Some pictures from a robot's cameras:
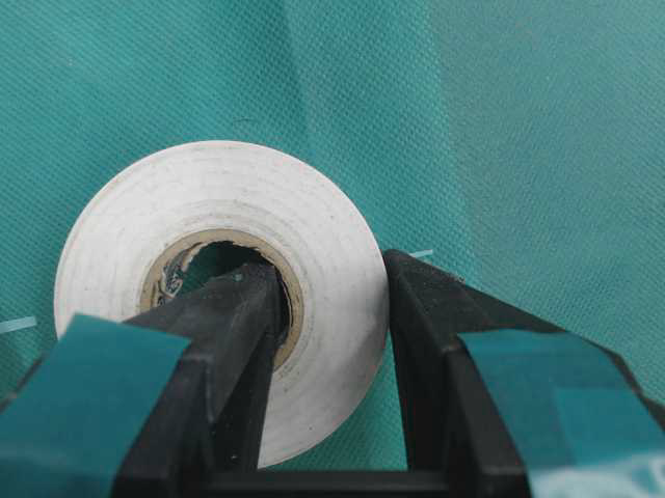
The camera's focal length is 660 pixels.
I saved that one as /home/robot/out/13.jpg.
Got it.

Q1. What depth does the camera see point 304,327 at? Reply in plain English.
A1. Roughly 6 inches.

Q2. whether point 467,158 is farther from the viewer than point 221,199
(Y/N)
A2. Y

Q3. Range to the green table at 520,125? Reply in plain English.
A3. Close to 7 inches.

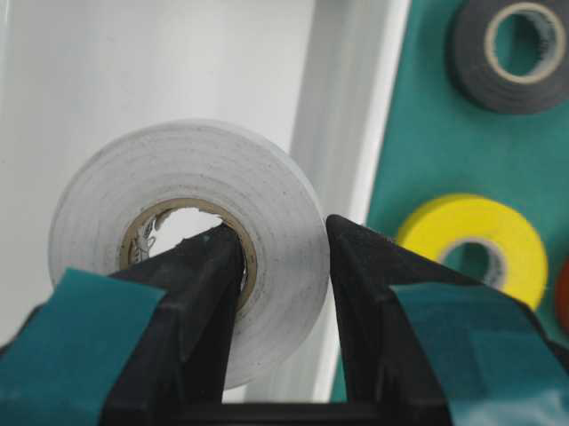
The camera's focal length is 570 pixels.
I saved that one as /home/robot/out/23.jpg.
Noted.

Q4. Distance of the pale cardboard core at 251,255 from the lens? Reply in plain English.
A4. Somewhere near 6 inches.

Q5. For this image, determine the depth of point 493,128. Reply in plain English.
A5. Around 12 inches.

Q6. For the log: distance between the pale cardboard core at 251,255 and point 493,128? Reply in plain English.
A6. Best guess: 8 inches.

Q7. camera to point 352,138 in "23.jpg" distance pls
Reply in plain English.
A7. I'd say 11 inches.

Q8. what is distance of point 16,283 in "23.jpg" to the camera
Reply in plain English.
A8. Estimated at 12 inches.

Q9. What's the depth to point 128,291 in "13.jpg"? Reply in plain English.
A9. 6 inches from the camera.

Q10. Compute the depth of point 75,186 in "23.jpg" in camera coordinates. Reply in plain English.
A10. 6 inches from the camera.

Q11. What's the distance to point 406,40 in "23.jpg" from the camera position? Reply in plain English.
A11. The camera is 11 inches from point 406,40 in "23.jpg".

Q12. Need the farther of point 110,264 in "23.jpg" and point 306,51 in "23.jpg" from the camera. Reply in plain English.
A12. Point 306,51 in "23.jpg", I'd say.

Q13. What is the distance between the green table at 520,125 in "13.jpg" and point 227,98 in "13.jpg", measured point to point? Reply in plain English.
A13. Approximately 3 inches.

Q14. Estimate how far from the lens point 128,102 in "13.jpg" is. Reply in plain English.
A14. Looks like 6 inches.

